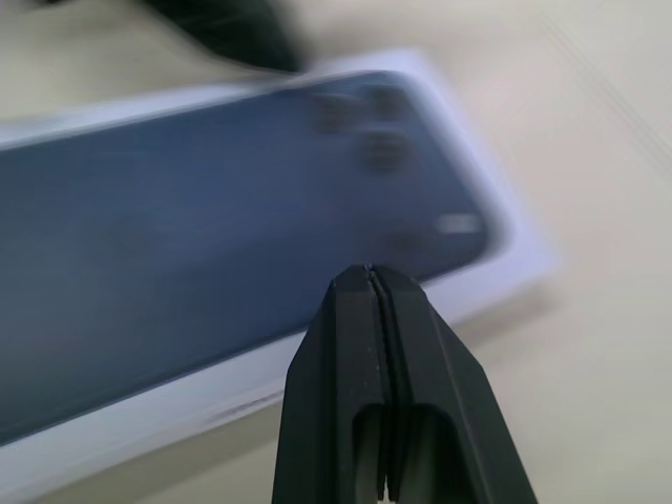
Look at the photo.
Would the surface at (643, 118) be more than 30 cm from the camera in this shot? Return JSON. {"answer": false}
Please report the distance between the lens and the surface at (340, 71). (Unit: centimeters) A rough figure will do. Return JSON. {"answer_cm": 16}
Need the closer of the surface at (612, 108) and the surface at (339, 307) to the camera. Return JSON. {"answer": "surface at (339, 307)"}
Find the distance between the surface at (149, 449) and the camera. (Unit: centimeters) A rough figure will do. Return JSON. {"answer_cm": 10}
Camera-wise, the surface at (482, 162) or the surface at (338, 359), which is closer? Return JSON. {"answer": "surface at (338, 359)"}
